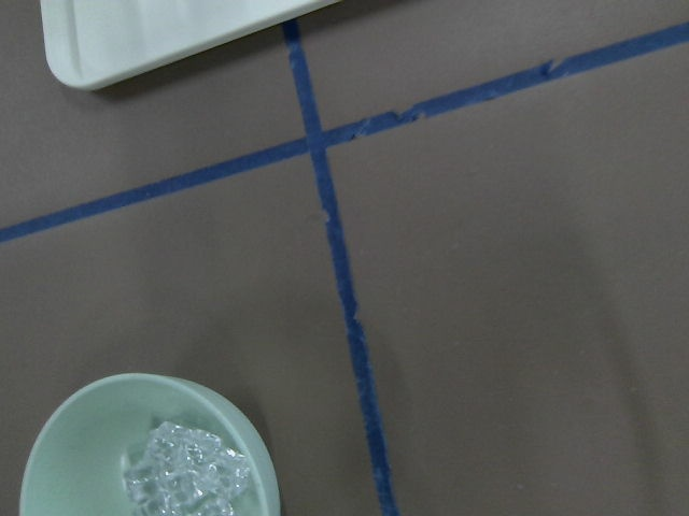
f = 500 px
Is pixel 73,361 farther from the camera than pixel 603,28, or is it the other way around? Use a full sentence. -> In this photo, of pixel 73,361 and pixel 603,28, the more distant one is pixel 73,361.
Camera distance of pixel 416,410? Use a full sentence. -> The distance between the camera and pixel 416,410 comes out to 0.261 m.
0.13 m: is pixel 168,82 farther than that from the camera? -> Yes.
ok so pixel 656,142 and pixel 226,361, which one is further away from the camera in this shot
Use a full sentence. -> Of pixel 656,142 and pixel 226,361, the more distant from the viewpoint is pixel 226,361.
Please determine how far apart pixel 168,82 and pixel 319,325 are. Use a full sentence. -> Pixel 168,82 and pixel 319,325 sit about 0.185 m from each other.
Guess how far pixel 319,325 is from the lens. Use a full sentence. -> Pixel 319,325 has a depth from the camera of 0.278 m.
